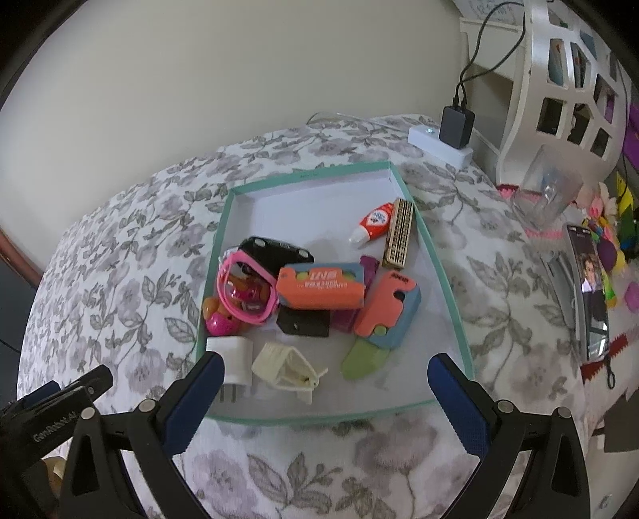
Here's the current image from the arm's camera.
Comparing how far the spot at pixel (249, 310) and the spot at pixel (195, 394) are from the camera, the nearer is the spot at pixel (195, 394).
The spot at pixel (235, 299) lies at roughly 9 inches from the camera.
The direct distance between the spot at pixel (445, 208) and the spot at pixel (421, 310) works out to 6 inches.
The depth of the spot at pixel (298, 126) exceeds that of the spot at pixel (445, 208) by 8 inches.
